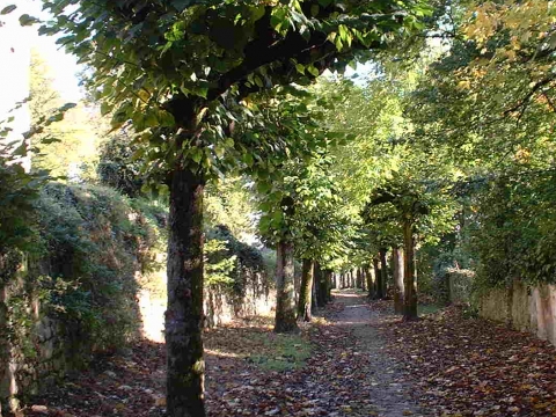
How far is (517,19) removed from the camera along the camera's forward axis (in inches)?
272

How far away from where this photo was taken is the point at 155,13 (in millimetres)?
6051

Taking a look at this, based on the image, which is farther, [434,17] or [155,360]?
[155,360]

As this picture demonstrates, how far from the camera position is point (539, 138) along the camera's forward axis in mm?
12397

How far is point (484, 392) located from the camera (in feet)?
32.6

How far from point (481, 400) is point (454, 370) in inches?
115

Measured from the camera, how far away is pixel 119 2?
19.3ft

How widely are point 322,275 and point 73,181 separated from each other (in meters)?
29.1

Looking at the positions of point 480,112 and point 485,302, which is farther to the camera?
point 485,302

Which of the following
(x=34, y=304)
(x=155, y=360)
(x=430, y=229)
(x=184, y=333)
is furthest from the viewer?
(x=430, y=229)

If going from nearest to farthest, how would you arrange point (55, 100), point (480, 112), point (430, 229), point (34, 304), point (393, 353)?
1. point (34, 304)
2. point (480, 112)
3. point (393, 353)
4. point (430, 229)
5. point (55, 100)

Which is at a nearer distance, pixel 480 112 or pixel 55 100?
pixel 480 112

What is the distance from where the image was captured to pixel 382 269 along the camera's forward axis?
4383 centimetres

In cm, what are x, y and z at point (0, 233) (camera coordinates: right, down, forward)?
(-330, 29, 821)

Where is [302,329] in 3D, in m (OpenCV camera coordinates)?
(0.85, 4.07, 22.62)

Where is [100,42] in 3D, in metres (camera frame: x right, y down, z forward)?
(-1.65, -1.55, 6.28)

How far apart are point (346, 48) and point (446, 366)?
25.3 ft

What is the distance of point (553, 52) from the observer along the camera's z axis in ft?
29.5

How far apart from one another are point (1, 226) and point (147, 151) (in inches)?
76.5

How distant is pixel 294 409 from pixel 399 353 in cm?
653

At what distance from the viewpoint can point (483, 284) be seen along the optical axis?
789 inches

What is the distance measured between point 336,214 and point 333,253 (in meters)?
1.65

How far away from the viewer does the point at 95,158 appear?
3850 centimetres
